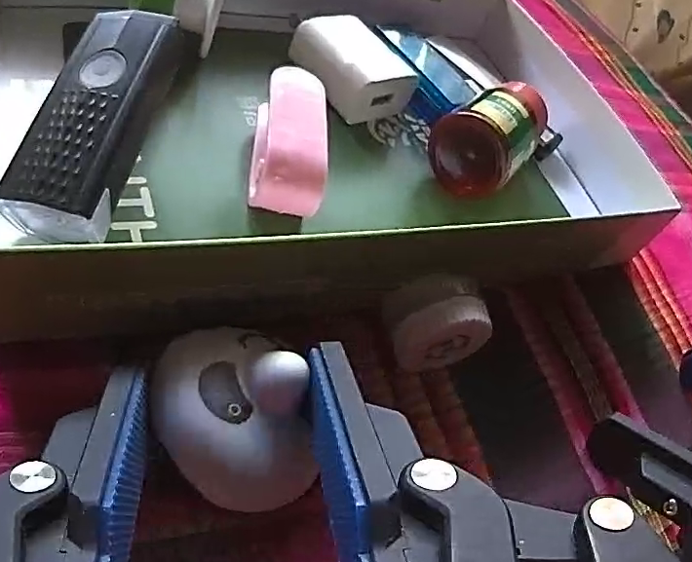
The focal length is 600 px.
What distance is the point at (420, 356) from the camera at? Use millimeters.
Approximately 155 mm
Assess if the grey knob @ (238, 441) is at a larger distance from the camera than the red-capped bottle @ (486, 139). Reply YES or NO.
NO
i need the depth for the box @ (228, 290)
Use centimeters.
Approximately 13.0 cm
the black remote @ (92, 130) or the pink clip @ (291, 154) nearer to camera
The black remote
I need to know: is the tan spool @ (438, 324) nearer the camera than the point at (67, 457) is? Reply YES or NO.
NO
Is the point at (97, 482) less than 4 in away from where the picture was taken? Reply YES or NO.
YES
